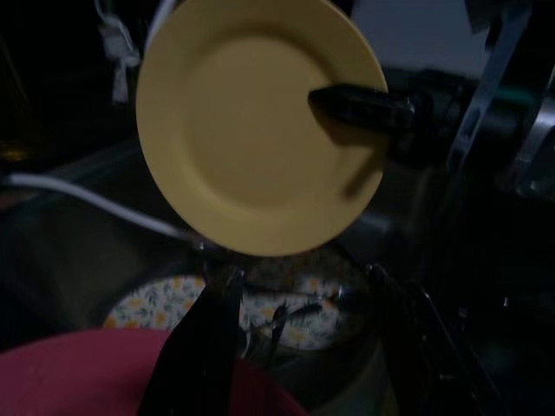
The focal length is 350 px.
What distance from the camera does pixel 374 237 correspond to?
0.617 meters

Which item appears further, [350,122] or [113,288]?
[113,288]

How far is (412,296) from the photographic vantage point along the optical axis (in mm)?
85

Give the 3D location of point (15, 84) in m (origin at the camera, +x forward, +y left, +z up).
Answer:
(0.359, 0.276, 0.128)

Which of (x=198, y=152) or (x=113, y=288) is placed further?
(x=113, y=288)

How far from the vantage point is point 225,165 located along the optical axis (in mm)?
298

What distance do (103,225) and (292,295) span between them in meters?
0.273

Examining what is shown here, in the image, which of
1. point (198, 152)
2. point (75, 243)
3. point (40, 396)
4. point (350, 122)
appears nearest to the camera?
point (40, 396)

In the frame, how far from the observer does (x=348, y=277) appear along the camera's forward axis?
542mm

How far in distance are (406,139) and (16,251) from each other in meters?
0.347

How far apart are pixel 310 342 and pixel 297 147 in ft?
0.993

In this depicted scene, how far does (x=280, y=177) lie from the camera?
0.947 ft

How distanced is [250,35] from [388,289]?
0.739ft

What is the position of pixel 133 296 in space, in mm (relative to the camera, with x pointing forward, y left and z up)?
(483, 205, -124)

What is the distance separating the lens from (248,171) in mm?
294

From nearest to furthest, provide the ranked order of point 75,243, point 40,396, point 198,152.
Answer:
point 40,396, point 198,152, point 75,243

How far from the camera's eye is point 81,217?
393 millimetres

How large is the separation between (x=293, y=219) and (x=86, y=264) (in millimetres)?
265

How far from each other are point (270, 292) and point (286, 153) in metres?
0.291

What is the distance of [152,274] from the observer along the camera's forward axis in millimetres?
510

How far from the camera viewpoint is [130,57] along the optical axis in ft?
1.453

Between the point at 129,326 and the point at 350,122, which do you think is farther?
the point at 129,326

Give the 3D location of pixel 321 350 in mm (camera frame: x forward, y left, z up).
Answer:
(465, -54, -191)
